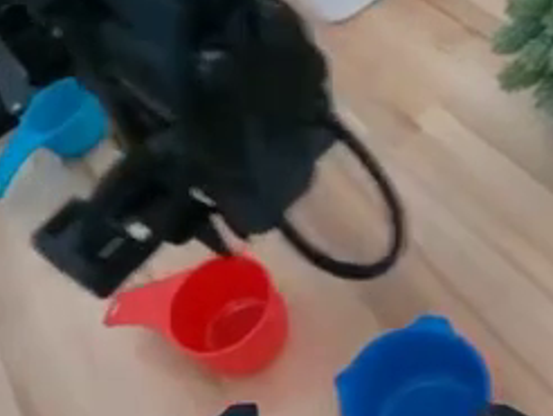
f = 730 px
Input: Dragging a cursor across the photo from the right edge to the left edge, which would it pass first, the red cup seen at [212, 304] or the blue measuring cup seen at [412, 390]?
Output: the blue measuring cup
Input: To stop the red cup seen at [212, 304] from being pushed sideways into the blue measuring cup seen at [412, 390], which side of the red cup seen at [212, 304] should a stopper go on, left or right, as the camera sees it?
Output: right
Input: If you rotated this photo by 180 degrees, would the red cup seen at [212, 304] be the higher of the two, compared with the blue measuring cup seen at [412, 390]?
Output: no
